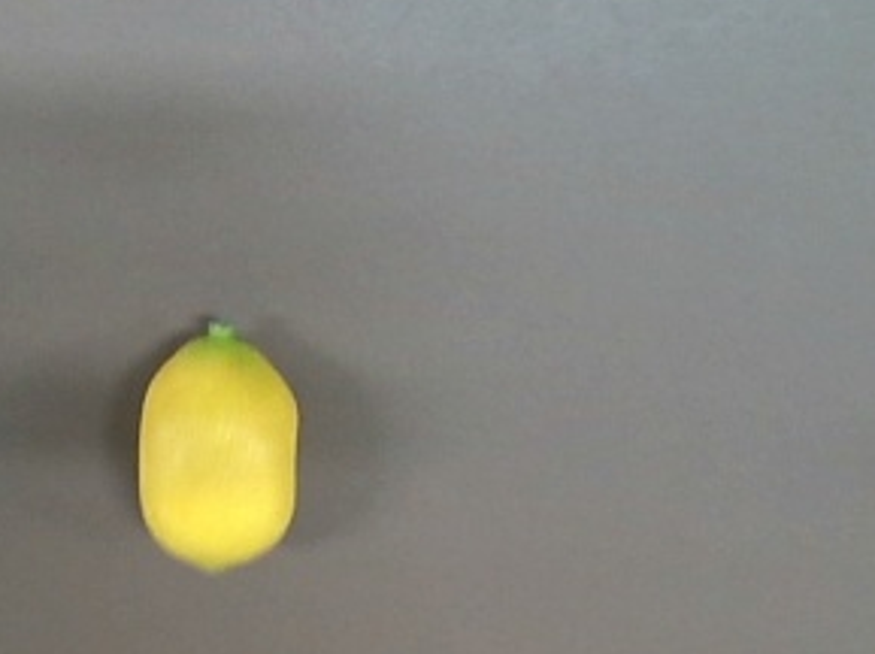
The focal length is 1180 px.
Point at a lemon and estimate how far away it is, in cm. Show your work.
Pixel: (222, 410)
Edge pixels: (219, 325), (219, 570)
Apparent size = 570 - 325 = 245 px
Actual size ~ 9.1 cm
Distance = focal length * actual size / apparent size = 1180 * 9.1 / 245 = 43.8 cm
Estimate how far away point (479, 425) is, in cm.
46.2
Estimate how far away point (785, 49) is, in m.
0.41
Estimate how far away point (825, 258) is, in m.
0.43
